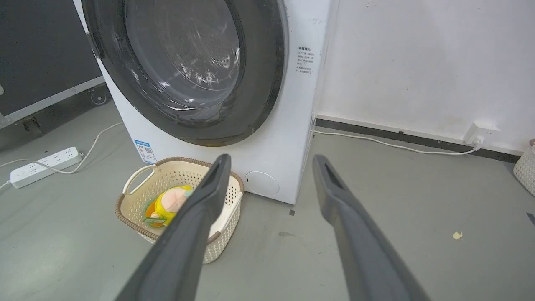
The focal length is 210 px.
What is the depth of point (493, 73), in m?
0.700
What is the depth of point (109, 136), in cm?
99.2
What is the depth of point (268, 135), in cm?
51.2
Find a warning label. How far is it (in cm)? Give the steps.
Pixel: (305, 54)
Edge pixels: (304, 72), (307, 47)
Apparent size = √((307 - 304)² + (72 - 47)²) = 25 px
Physical size ≈ 4.5 cm
Depth = focal length · physical size / apparent size = 210 · 4.5 / 25 = 37.8 cm
